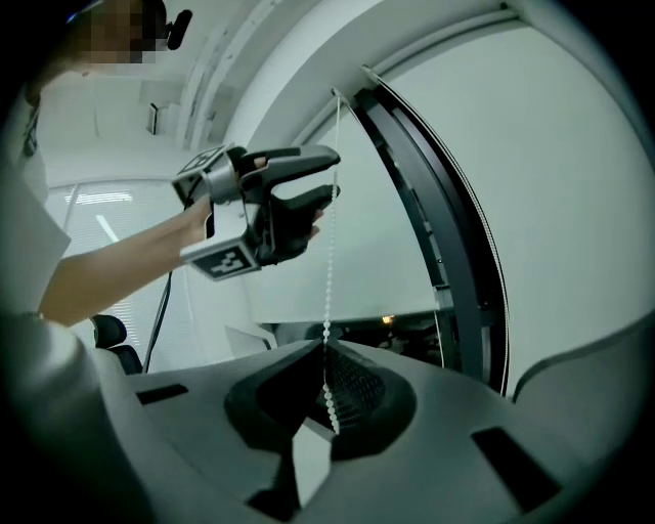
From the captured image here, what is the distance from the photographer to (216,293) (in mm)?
1061

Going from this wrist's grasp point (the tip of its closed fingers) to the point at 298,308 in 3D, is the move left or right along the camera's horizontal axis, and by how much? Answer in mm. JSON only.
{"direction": "left", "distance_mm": 125}

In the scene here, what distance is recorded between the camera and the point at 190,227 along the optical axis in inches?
4.76

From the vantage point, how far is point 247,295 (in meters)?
1.218

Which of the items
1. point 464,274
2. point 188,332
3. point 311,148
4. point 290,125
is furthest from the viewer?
point 188,332

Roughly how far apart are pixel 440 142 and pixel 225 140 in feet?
5.701

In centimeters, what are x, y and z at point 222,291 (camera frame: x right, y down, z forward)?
(-83.3, 21.6, 109.6)

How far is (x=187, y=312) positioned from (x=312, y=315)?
1.012 m

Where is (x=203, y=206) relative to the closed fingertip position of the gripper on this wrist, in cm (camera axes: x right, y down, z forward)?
(-11.3, -11.0, 1.5)

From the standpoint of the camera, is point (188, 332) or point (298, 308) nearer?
point (298, 308)

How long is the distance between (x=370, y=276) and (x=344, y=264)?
10.2cm

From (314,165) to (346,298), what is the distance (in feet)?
1.424

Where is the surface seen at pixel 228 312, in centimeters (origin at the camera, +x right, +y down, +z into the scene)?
(-77.7, 38.6, 108.2)

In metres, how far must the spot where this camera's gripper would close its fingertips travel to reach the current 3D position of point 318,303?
0.508

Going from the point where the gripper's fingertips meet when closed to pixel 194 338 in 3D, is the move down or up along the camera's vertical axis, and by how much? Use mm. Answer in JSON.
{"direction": "down", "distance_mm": 492}

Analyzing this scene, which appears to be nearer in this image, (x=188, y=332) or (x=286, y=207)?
(x=286, y=207)

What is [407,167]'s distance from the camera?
0.361m

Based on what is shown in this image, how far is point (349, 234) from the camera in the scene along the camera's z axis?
478 mm

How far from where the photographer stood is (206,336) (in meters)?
0.921

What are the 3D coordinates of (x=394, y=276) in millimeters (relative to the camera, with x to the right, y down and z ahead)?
(183, 33, 391)

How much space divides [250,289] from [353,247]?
1.001 m

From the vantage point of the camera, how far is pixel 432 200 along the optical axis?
33.2 centimetres

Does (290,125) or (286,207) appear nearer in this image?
(286,207)

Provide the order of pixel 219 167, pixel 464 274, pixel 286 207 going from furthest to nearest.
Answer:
pixel 464 274
pixel 286 207
pixel 219 167

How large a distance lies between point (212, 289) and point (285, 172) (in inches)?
50.80

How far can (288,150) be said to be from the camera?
0.127m

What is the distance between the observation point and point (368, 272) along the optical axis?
1.451 ft
